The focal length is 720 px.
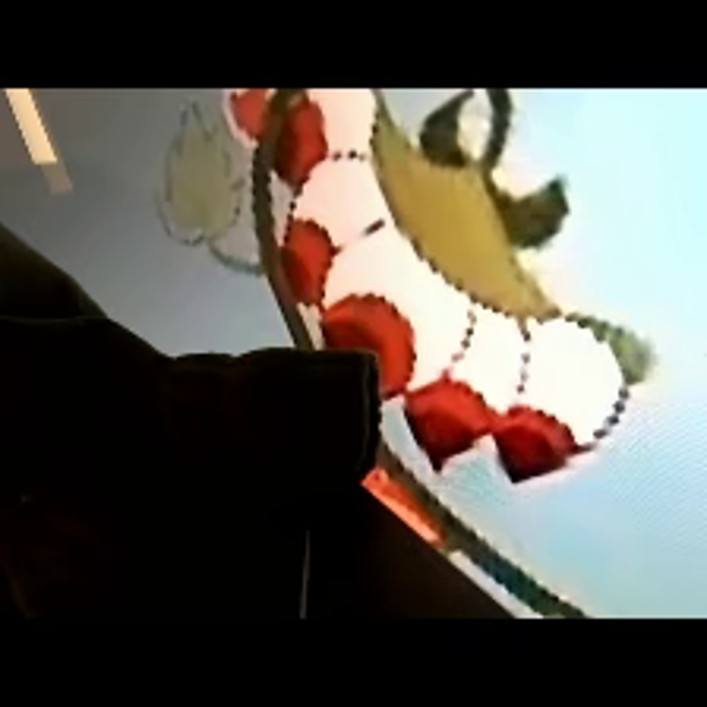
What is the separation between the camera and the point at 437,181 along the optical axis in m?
0.170

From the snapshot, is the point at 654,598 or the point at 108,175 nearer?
the point at 654,598

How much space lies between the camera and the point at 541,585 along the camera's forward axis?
0.177 meters

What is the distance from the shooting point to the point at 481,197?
0.539ft

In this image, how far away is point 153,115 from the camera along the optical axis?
218mm

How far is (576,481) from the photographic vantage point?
0.546 ft

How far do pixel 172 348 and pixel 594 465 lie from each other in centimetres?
13.3

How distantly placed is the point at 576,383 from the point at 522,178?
0.047m

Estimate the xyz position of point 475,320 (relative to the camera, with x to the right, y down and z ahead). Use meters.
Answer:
(0.040, -0.017, 0.172)

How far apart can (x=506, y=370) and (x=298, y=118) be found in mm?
84

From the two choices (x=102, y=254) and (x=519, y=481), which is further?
(x=102, y=254)

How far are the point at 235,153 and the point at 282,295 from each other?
0.042 metres

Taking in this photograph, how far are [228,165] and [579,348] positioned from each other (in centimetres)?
10.9

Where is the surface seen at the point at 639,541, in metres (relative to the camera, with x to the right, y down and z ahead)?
(0.074, 0.033, 0.161)

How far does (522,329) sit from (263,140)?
0.087 m

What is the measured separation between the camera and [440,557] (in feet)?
0.405

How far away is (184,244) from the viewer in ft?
0.728

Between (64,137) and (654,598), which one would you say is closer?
(654,598)

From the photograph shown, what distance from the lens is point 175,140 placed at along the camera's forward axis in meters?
0.215

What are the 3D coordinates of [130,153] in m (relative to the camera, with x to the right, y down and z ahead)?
(-0.056, -0.075, 0.227)

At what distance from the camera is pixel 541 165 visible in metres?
0.155
